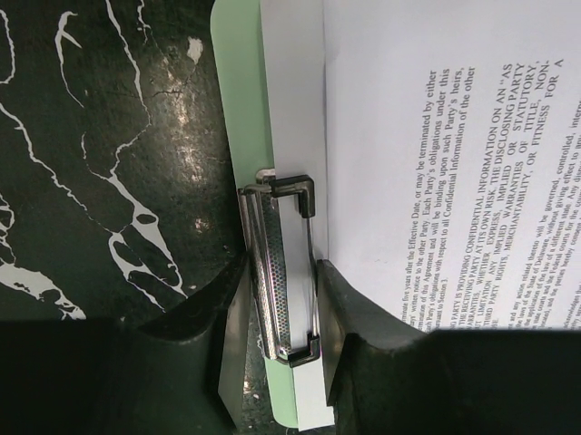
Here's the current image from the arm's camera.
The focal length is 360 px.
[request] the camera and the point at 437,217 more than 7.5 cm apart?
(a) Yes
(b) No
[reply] (a) Yes
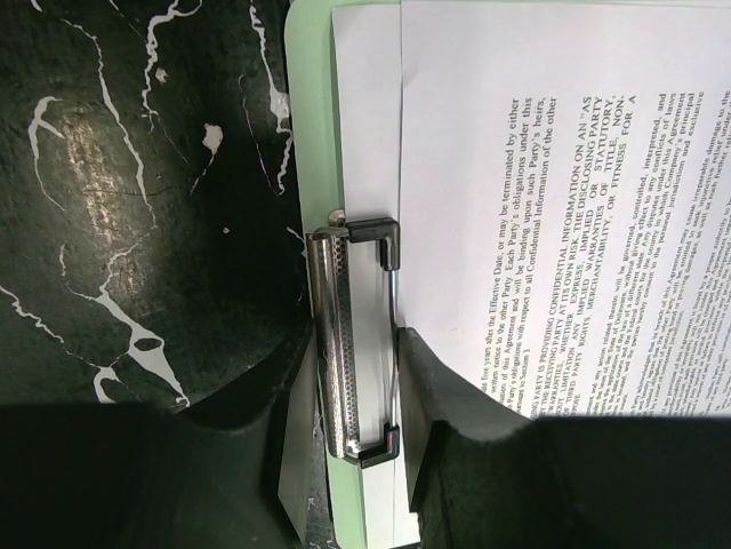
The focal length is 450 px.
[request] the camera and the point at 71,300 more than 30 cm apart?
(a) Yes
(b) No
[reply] (b) No
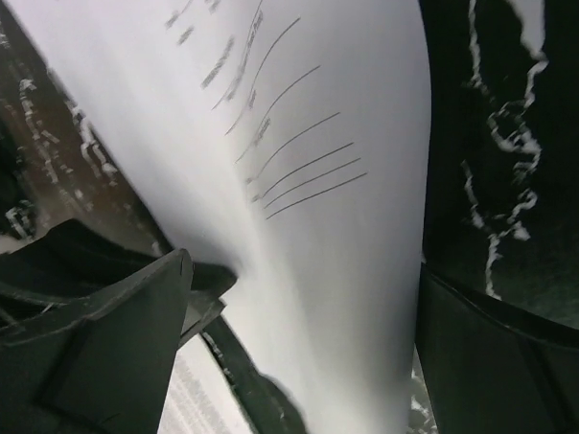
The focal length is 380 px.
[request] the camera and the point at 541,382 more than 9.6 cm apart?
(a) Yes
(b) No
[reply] (b) No
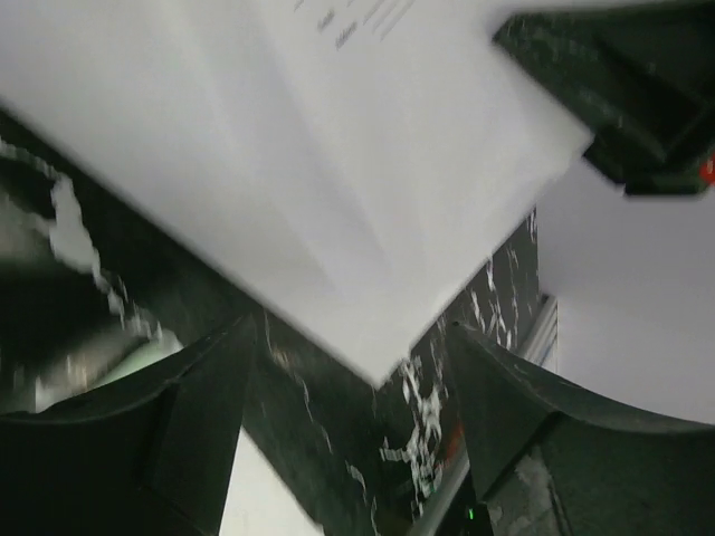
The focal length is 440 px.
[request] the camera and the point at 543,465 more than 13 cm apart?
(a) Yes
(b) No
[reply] (b) No
